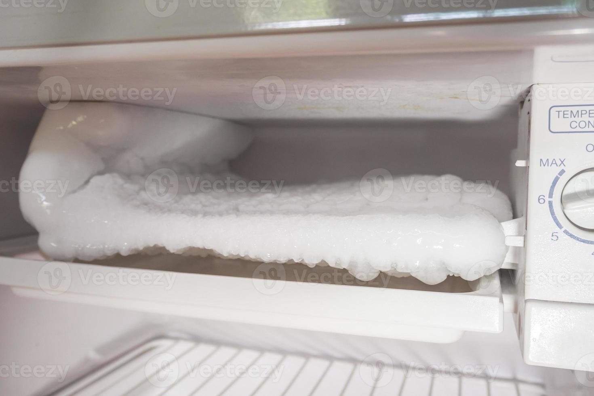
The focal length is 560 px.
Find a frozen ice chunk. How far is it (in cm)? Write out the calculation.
Pixel: (234, 213)
Endpoints: (24, 167), (505, 246)
Size in the image = √((505 − 24)² + (246 − 167)²) = 487 px
True size ≈ 34.0 cm
Depth = focal length × true size ÷ size in the image = 560 × 34.0 ÷ 487 = 39.1 cm
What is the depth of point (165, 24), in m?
0.277
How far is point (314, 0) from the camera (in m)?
0.261
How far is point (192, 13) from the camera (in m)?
0.273
